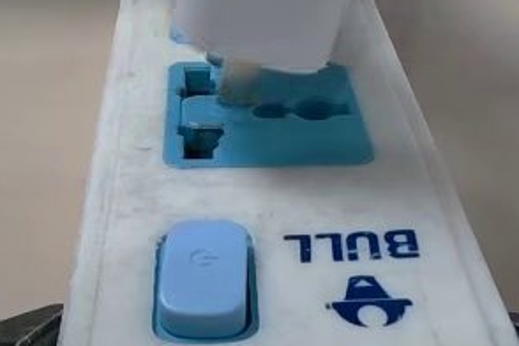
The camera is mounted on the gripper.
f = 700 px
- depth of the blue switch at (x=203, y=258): 8 centimeters.
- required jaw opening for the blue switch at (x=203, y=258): 1 centimeter.
